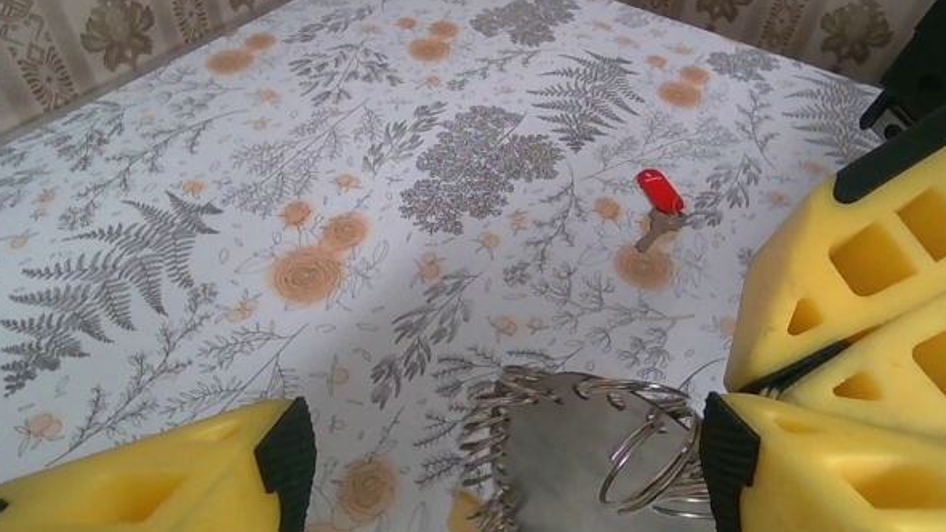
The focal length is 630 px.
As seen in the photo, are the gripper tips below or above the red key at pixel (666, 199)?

below

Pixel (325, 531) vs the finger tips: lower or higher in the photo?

lower

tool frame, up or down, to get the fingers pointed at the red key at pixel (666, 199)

down

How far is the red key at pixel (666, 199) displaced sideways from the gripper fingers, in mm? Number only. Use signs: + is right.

123

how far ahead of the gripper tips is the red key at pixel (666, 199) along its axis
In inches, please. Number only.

13.6

